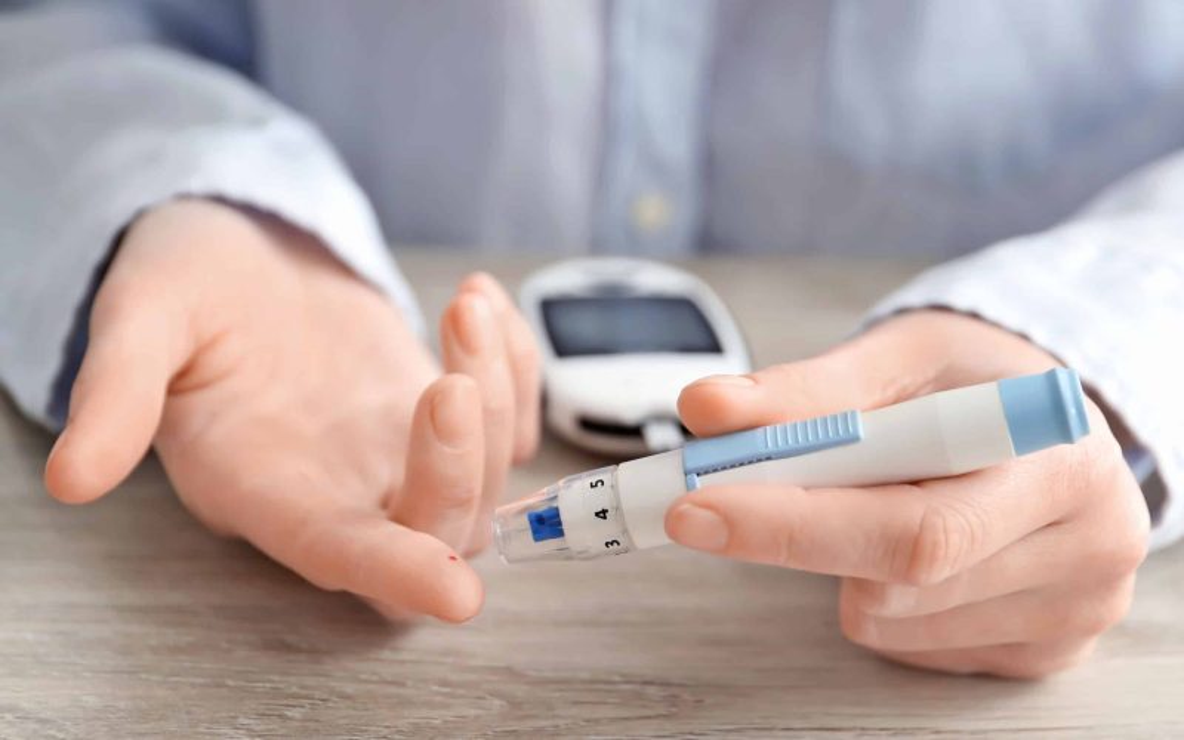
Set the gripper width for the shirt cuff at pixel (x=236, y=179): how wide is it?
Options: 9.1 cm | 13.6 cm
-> 9.1 cm
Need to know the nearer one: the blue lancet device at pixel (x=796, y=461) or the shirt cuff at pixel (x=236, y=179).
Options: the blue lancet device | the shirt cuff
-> the blue lancet device
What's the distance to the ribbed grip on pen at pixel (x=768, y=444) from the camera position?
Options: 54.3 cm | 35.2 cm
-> 35.2 cm
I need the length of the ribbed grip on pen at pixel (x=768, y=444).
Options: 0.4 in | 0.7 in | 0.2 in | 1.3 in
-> 1.3 in
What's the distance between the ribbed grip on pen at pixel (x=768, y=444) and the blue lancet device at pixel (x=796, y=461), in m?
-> 0.006 m
